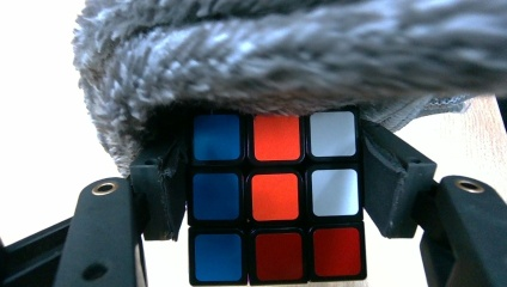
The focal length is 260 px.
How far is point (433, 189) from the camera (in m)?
0.071
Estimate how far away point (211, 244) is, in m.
0.085
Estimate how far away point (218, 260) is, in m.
0.085
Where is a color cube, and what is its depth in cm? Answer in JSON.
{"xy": [275, 194], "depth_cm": 8.6}
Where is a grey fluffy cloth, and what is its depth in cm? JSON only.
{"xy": [212, 62], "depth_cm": 6.1}
